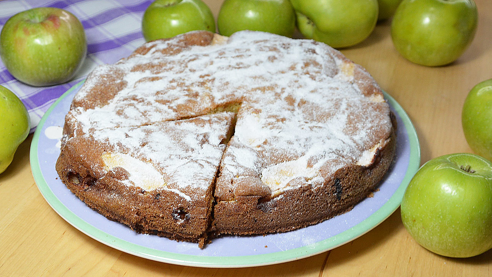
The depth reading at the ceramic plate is 19 inches.
